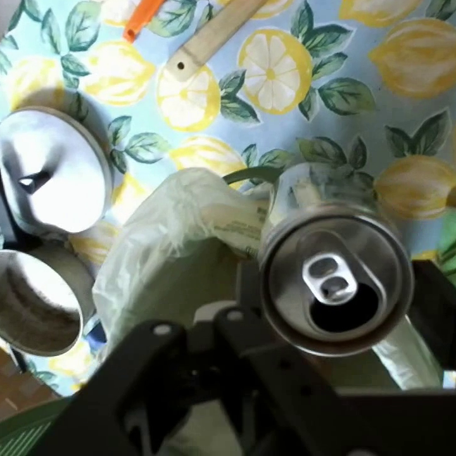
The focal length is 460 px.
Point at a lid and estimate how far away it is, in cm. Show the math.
Location: (49, 156)
Edge pixels: (32, 107), (75, 231)
Span in the image = √((75 − 32)² + (231 − 107)²) = 131 px
Actual span ≈ 15.4 cm
Distance from the camera = focal length × actual span ÷ span in the image = 460 × 15.4 ÷ 131 = 54.1 cm
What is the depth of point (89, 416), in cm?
8.7
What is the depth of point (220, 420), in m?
0.381
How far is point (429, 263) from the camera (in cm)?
15.7
